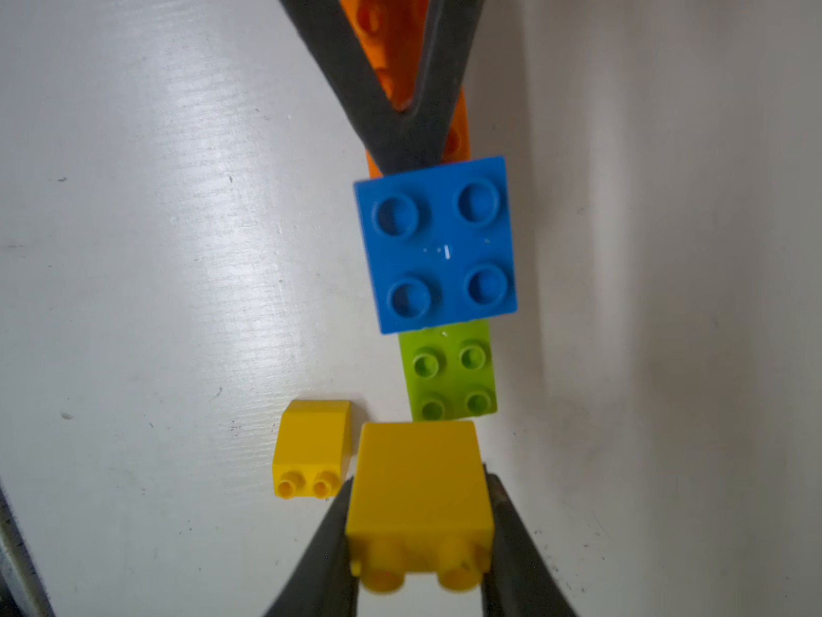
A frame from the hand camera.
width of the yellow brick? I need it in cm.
3.2
